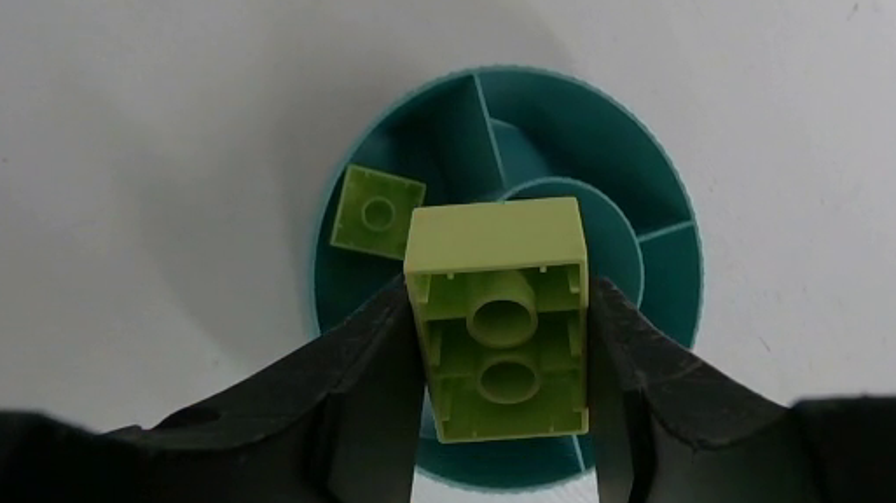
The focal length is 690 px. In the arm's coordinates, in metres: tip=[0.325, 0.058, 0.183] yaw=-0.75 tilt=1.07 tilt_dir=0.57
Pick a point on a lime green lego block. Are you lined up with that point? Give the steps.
Lime green lego block: at (496, 273)
Going straight down, the gripper lands at: (503, 288)
Offset right in the picture: about -0.009 m
Offset up in the picture: about 0.002 m
Picture right, in the arm's axes = (cos(yaw), sin(yaw)) = (cos(-0.75), sin(-0.75)) = (0.732, -0.682)
Picture up, in the arm's axes = (-sin(yaw), cos(yaw)) = (0.682, 0.732)
Move = offset right * picture right + offset up * picture up = -0.009 * (0.732, -0.682) + 0.002 * (0.682, 0.732) = (-0.005, 0.008) m
Target = tip + move = (0.325, 0.058) + (-0.005, 0.008) = (0.320, 0.066) m
Length of the move = sqrt((-0.005)^2 + 0.008^2) = 0.009 m
Lined up (within 0.02 m)? 0.009 < 0.02, so yes
